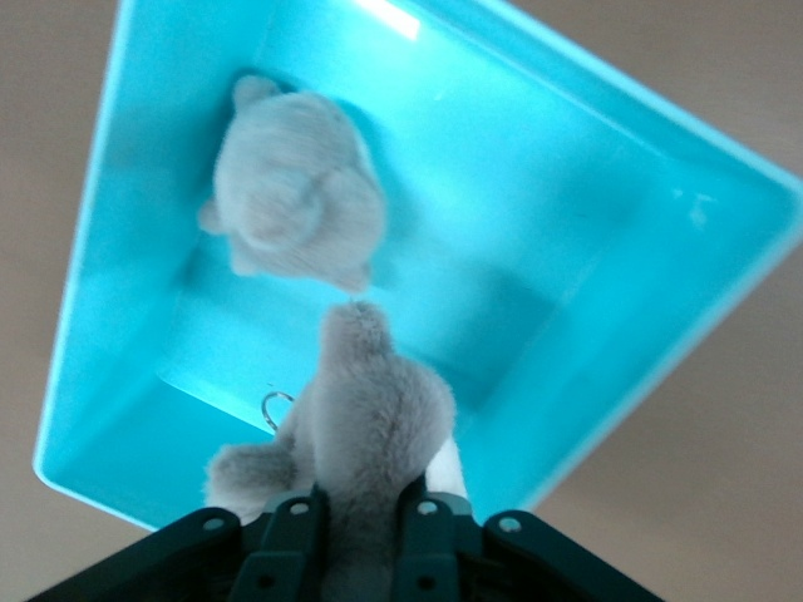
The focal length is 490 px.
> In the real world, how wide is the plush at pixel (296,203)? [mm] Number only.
81
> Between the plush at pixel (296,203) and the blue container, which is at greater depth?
blue container
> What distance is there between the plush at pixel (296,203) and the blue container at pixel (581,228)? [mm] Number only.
165
